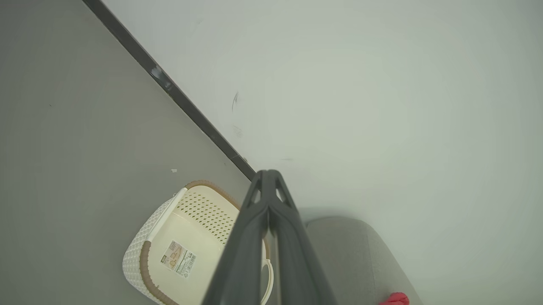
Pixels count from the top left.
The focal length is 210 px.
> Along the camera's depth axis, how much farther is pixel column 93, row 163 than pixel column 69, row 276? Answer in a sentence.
The depth of pixel column 93, row 163 minus the depth of pixel column 69, row 276 comes out to 9.2 centimetres.
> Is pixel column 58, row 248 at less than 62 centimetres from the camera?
Yep
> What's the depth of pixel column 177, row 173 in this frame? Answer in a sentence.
The camera is separated from pixel column 177, row 173 by 57.0 centimetres.
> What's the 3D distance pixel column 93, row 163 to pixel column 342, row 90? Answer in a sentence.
Taking depth into account, pixel column 93, row 163 and pixel column 342, row 90 are 59.1 centimetres apart.
